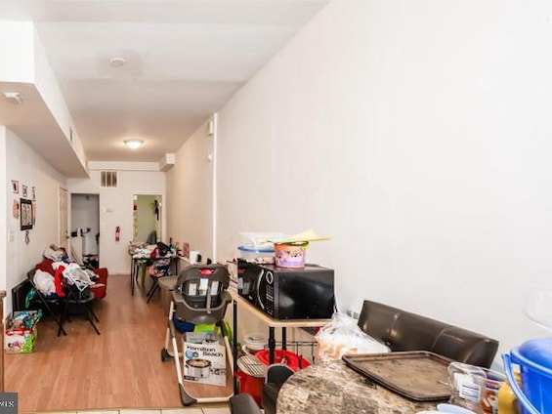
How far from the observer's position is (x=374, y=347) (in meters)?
1.49

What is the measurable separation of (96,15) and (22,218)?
141 inches

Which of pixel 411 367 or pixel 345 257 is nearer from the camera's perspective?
pixel 411 367

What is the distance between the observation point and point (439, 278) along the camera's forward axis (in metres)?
1.55

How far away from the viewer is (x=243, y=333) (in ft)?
13.3

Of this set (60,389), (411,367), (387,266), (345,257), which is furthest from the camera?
(60,389)

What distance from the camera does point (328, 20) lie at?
240 cm

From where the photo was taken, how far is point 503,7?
129 centimetres

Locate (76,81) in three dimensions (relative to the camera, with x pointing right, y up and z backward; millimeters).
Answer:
(-1847, 1163, -3707)

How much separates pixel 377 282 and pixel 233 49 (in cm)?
208

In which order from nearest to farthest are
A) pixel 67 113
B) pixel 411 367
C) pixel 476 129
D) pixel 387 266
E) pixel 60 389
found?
pixel 411 367
pixel 476 129
pixel 387 266
pixel 60 389
pixel 67 113

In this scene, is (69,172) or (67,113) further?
(69,172)

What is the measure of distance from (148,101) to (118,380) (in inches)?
111

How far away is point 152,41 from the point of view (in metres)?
2.86

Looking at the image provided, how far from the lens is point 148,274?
25.8ft

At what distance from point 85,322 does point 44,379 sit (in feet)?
6.55

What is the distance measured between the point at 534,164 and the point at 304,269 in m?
1.18

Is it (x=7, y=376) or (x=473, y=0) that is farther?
(x=7, y=376)

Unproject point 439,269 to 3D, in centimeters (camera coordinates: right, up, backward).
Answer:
(61, -24, -155)

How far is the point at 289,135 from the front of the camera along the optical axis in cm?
294

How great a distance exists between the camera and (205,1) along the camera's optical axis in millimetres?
2317

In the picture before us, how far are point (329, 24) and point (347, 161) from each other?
0.85 metres

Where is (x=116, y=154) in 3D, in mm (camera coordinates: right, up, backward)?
(-3406, 1117, -8580)
